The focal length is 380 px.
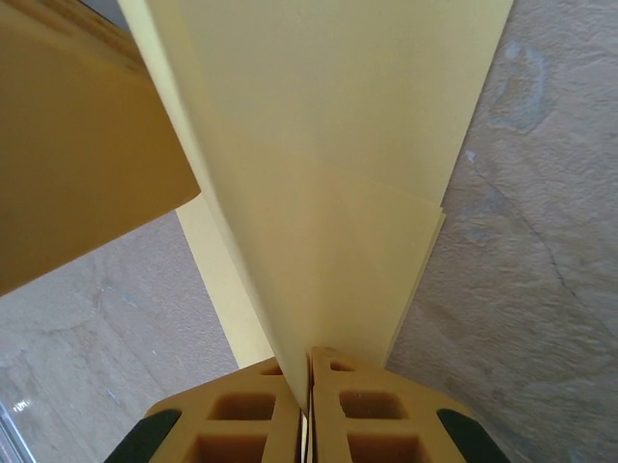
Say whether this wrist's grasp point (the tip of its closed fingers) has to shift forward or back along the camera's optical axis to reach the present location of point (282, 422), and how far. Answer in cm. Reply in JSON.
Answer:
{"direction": "back", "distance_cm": 3.4}

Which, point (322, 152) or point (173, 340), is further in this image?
point (173, 340)

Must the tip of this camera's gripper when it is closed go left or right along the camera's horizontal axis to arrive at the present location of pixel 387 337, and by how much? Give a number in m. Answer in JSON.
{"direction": "right", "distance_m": 0.018}

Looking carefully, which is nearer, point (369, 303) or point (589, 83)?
point (589, 83)

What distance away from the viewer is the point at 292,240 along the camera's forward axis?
9.0 cm

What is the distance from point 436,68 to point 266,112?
0.038 metres

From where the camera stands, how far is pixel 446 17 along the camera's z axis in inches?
2.66

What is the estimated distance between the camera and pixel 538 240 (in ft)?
0.222

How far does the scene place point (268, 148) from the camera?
8.9 cm

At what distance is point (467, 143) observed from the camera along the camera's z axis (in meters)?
0.071

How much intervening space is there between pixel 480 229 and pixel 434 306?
19mm

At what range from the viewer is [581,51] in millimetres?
60

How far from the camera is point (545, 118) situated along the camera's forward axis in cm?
6.4

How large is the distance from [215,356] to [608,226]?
0.103 meters

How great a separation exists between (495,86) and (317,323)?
6.2cm

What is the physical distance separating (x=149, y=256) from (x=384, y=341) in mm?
81

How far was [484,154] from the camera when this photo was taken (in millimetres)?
70

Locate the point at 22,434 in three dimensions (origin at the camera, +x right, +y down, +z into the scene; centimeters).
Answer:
(-15.4, 11.2, 20.5)

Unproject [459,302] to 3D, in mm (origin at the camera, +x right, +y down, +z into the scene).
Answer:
(31, 15, 77)

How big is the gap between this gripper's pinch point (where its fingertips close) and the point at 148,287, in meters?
0.065

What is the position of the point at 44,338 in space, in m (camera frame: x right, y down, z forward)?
(-0.120, 0.050, 0.173)

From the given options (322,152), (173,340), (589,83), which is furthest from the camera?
(173,340)

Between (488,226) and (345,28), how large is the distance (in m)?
0.048

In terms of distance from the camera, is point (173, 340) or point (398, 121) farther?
point (173, 340)

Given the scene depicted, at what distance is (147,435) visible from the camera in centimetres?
5.7

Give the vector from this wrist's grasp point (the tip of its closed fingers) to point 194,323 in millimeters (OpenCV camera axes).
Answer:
(-36, -4, 25)

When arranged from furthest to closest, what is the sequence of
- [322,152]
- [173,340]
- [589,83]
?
[173,340]
[322,152]
[589,83]
